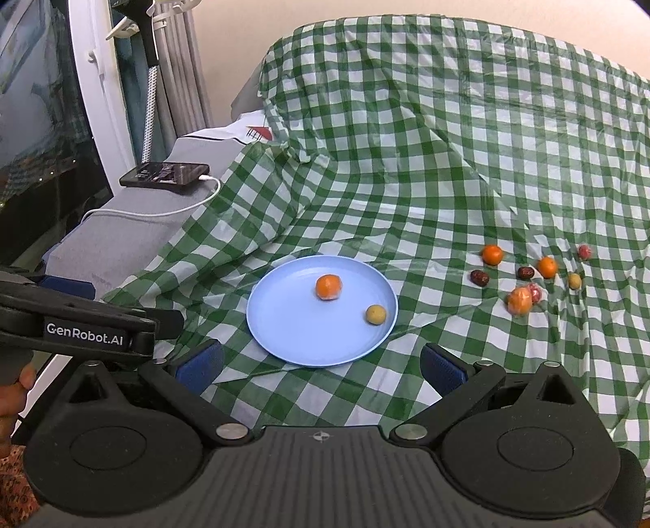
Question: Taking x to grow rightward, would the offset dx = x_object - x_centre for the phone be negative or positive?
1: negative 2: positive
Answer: 1

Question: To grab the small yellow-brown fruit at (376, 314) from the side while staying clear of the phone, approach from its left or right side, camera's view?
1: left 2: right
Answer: 2

